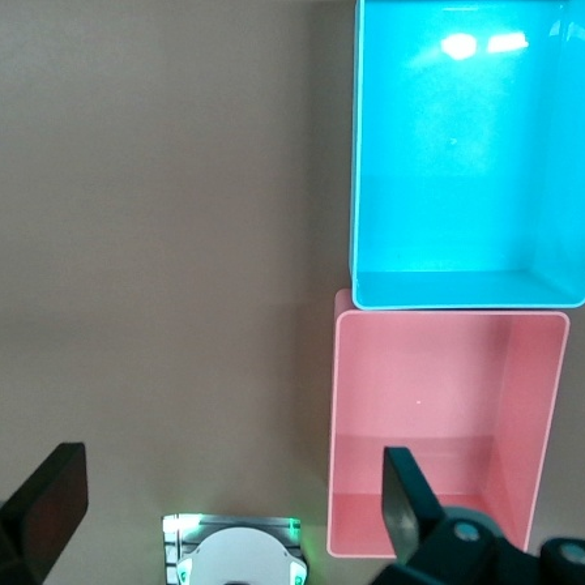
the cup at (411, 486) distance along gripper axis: no cup in view
measured depth of the blue bin at (358, 154): 47.3 cm
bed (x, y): not in frame
